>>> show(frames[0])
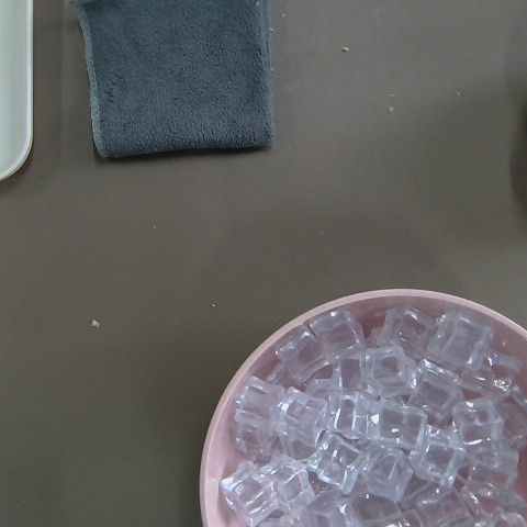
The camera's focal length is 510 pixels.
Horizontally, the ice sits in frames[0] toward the right.
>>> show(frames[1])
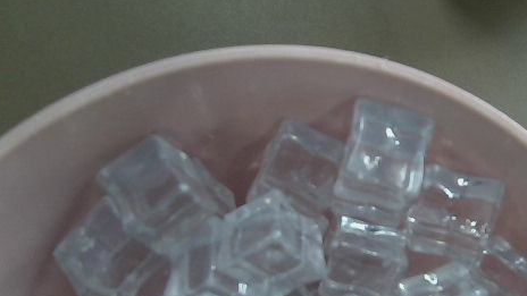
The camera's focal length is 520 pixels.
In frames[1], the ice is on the right.
